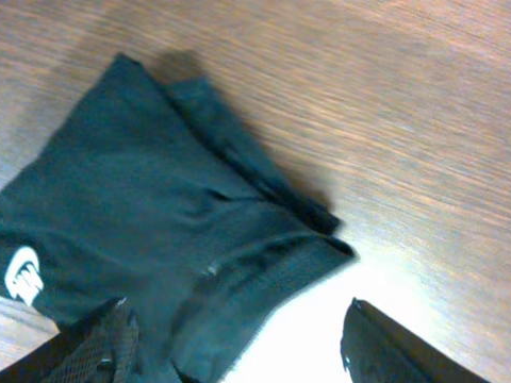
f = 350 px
sideways alignment to the black fabric seen at (x=158, y=213):
4.6 cm left
forward gap from fingertips along the gripper's pointing direction to the black fabric seen at (x=158, y=213):
9.9 cm
